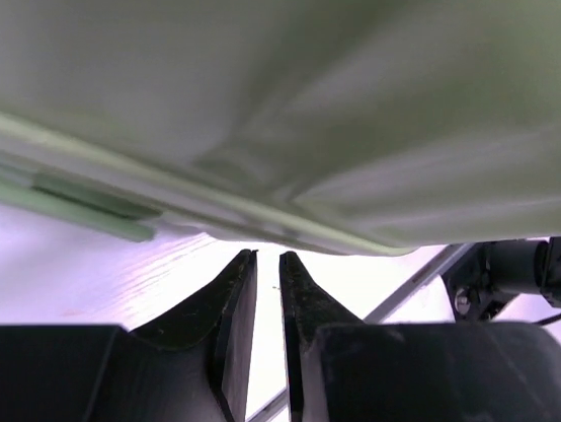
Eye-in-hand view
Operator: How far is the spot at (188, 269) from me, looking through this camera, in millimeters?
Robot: 255 millimeters.
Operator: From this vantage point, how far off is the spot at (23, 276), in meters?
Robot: 0.197 meters.
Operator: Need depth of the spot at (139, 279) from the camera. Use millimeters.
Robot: 234 millimeters.
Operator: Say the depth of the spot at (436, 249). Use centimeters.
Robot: 43.6 centimeters.
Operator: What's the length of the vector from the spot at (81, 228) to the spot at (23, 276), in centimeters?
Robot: 3.8 centimeters.
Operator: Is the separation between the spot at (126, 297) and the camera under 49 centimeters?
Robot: Yep.
